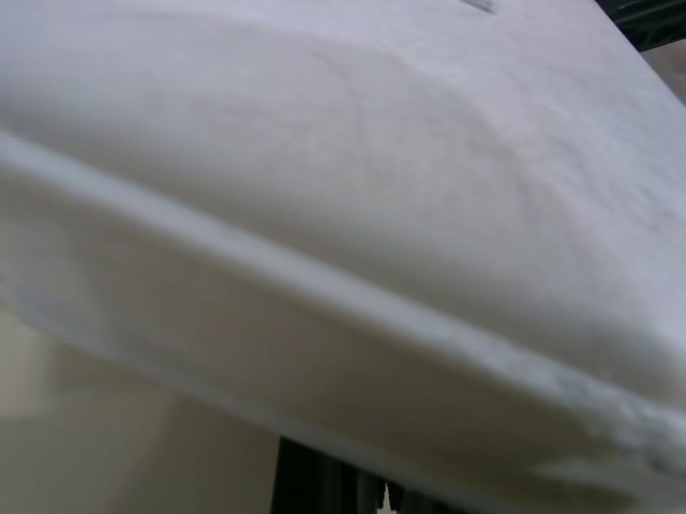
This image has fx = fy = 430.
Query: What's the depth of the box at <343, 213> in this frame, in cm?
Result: 8.3 centimeters
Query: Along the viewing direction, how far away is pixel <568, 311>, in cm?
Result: 7.5 centimeters
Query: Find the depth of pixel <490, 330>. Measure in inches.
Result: 2.8 inches
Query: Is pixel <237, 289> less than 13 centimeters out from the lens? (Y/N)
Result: Y
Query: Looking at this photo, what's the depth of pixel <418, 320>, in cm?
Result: 6.1 centimeters
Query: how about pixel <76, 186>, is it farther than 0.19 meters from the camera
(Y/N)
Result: N
